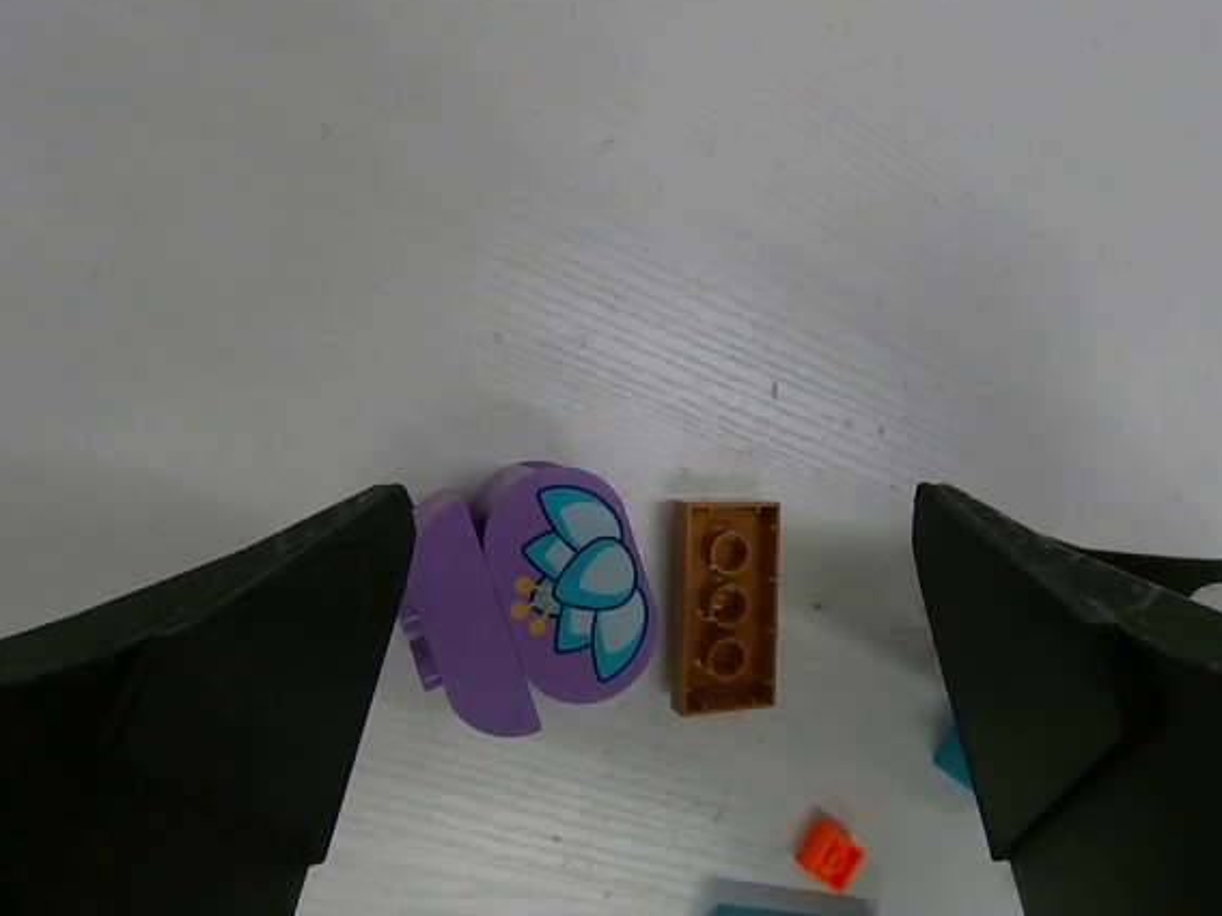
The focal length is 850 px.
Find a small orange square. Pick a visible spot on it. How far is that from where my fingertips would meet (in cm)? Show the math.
Where the fingertips would meet: pixel (656, 503), depth ~ 14.9 cm
Small orange square: pixel (828, 852), depth ~ 27.5 cm
Forward = object depth - fingertip depth = 27.5 - 14.9 = 12.6 cm
Right of the fingertips ~ 5.2 cm
Down from the fingertips ~ 12.9 cm
Distance = sqrt(forward**2 + right**2 + down**2) = sqrt(12.6**2 + 5.2**2 + 12.9**2) = 18.8 cm
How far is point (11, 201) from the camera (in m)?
0.197
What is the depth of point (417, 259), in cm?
23.2
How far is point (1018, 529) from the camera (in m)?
0.115
